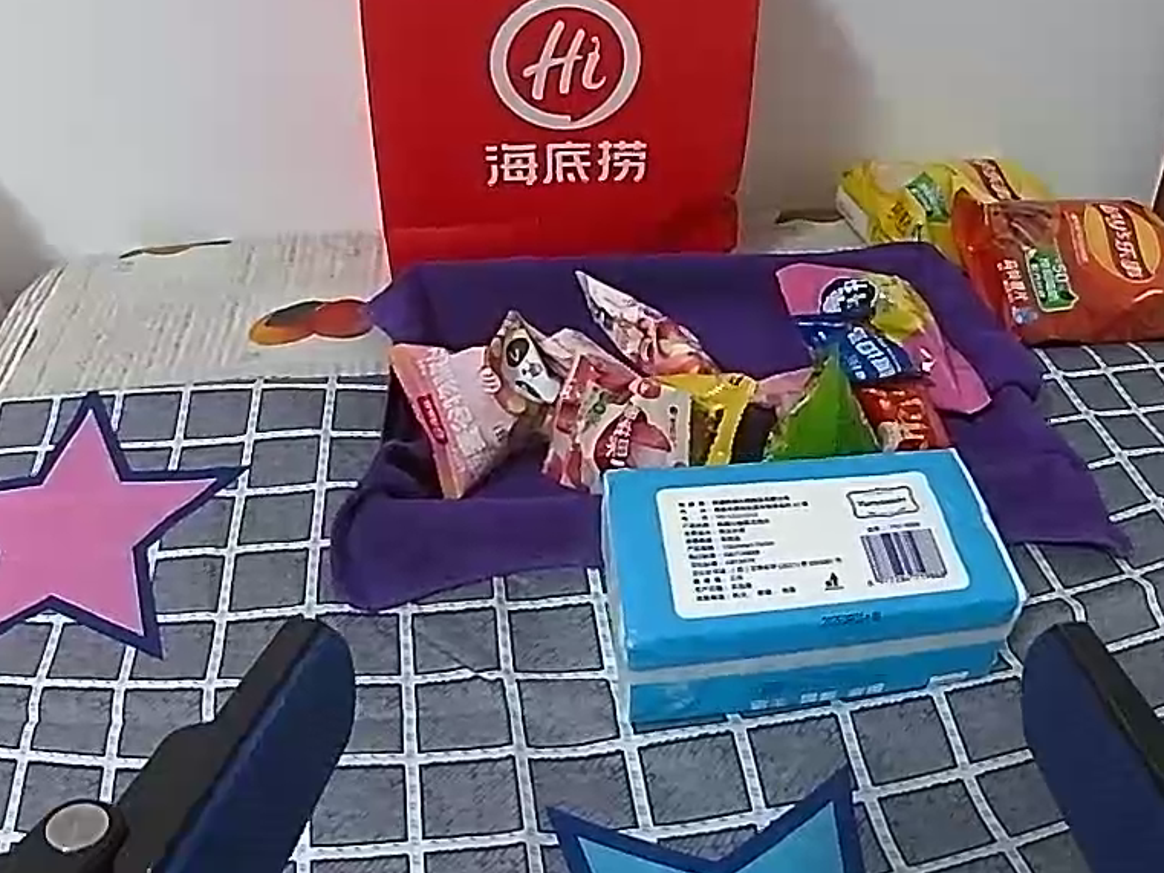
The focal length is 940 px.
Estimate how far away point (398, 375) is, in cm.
44.1
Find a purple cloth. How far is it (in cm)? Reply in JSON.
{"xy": [401, 546], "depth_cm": 38.4}
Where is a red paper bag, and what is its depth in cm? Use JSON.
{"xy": [563, 2], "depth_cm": 48.2}
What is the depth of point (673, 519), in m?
0.362
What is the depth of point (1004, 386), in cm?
49.2
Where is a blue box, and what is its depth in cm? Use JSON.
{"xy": [793, 581], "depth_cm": 34.2}
